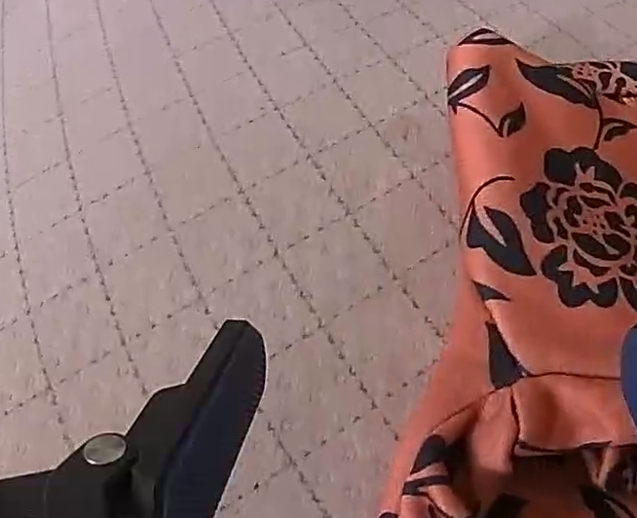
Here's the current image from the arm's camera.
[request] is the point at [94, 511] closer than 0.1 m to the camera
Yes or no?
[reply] yes
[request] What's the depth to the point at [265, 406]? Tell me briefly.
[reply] 0.203 m or so.
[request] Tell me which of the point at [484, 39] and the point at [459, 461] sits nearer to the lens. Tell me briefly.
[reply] The point at [459, 461] sits closer.
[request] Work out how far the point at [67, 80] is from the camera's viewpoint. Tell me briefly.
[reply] It's 0.306 m away.
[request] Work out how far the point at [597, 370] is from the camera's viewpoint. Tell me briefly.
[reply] Approximately 0.165 m.
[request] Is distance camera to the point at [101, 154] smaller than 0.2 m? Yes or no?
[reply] no
